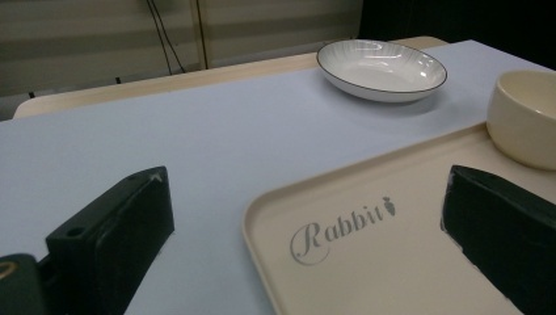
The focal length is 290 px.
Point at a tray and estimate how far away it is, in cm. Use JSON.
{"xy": [383, 265], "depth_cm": 20.3}
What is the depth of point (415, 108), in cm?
37.1
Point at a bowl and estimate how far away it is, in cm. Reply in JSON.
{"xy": [383, 71], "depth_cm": 43.9}
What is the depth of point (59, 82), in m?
1.210
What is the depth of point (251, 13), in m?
1.409
